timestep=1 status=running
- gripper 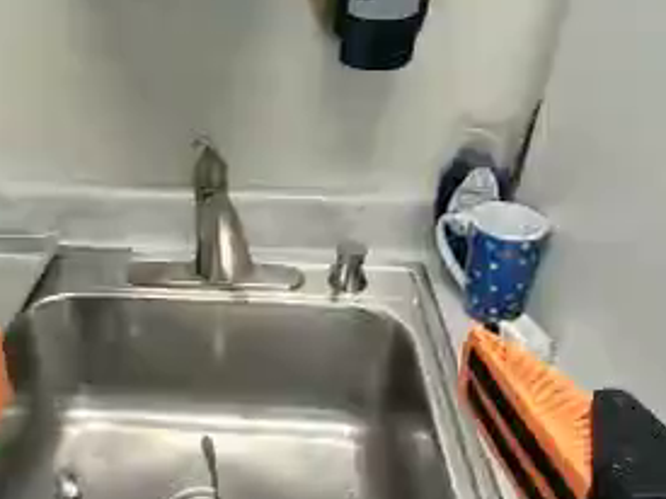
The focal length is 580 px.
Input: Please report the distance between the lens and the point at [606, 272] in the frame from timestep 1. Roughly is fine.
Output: 63 cm.
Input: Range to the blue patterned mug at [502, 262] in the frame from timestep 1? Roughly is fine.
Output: 74 cm.
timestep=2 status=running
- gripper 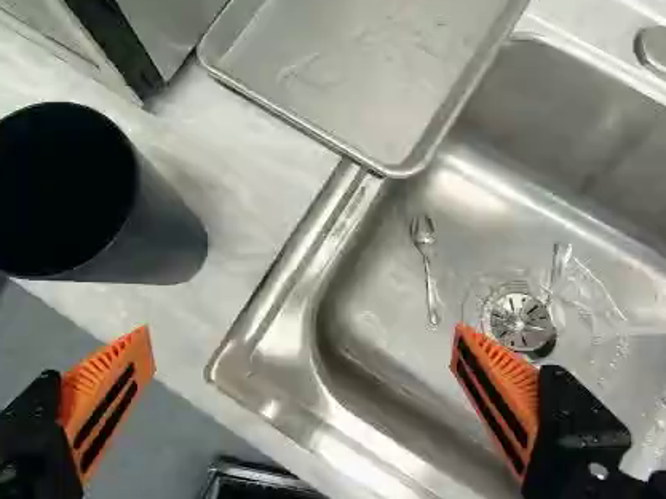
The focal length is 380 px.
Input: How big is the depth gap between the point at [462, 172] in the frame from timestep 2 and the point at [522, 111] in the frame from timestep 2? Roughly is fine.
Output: 10 cm.
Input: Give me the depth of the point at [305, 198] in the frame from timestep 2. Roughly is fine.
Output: 36 cm.
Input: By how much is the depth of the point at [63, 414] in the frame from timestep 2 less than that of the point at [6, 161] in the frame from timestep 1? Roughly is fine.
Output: 71 cm.
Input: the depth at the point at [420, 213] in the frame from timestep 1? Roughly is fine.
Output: 91 cm.
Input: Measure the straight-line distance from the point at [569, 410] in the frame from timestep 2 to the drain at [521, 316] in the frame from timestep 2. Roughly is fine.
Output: 49 cm.
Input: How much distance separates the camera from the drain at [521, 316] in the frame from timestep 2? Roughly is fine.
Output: 57 cm.
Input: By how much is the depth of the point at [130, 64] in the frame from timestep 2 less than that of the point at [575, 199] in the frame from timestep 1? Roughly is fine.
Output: 42 cm.
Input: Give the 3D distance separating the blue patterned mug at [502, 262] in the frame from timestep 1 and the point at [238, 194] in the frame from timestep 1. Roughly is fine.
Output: 38 cm.
